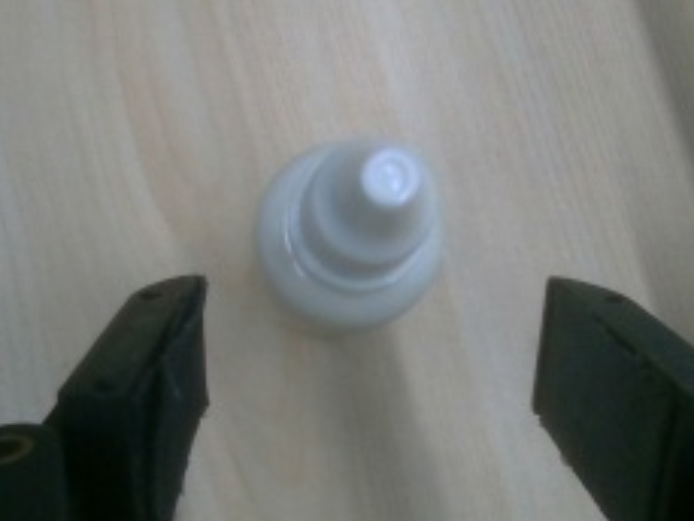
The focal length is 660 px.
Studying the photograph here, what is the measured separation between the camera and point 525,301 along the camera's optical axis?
157mm

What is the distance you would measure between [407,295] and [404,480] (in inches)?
1.68

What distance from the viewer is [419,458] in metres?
0.150

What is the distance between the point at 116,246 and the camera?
0.146 meters

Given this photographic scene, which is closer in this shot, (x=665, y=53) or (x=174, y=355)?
(x=174, y=355)

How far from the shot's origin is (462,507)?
15.0 centimetres

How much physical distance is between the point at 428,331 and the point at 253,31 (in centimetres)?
8.2

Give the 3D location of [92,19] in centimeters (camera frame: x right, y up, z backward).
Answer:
(-5.9, 5.6, -15.1)

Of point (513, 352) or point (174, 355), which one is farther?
point (513, 352)

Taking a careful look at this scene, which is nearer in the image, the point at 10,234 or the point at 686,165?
the point at 10,234

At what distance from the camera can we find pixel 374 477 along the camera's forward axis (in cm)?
14.8

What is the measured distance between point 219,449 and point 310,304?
39 mm

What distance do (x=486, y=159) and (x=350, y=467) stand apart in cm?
7.9

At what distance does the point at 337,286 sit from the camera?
0.455ft

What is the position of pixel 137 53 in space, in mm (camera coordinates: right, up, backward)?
(-49, 48, -152)

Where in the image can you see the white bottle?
(353,237)

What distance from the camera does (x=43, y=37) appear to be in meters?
0.149

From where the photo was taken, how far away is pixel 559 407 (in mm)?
98
